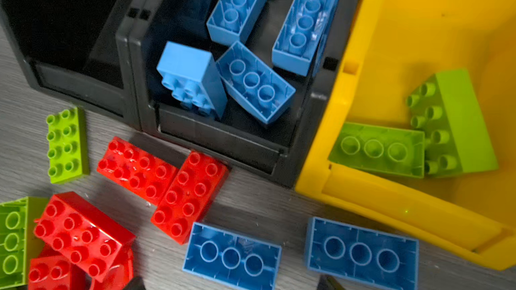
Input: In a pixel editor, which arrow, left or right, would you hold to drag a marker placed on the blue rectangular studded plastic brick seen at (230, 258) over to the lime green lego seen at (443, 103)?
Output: right
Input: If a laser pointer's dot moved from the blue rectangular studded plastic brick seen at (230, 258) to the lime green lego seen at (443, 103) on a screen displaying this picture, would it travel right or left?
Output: right
